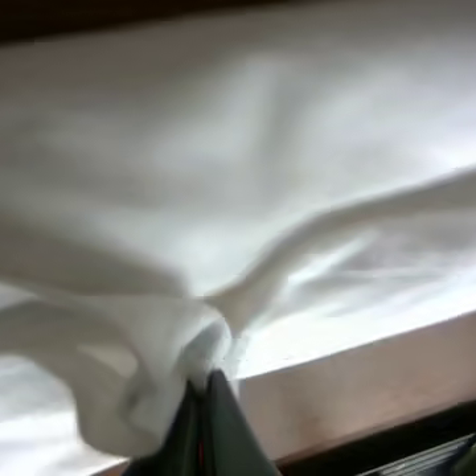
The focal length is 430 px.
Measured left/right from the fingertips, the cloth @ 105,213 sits 1.0in to the left.
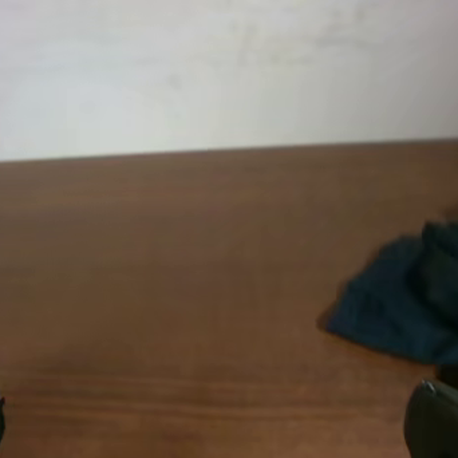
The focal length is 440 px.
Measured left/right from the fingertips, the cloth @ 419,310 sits 6.2in to the right.
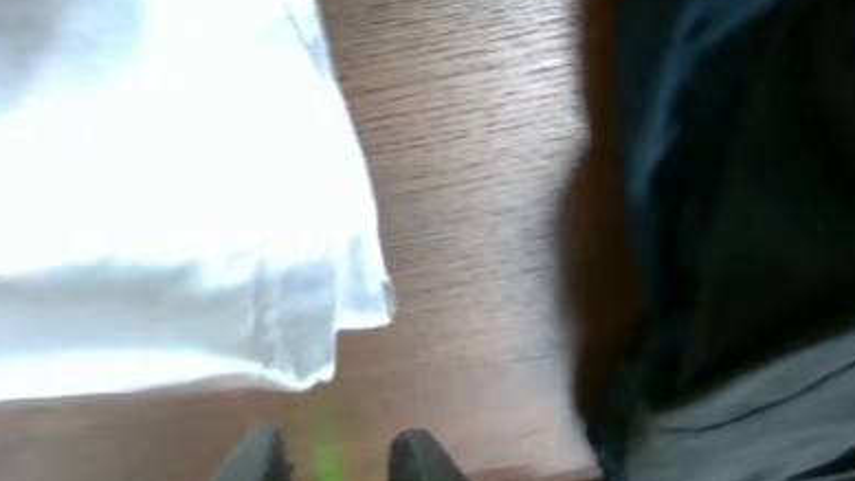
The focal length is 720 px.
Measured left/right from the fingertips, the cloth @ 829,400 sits 4.8in to the right.
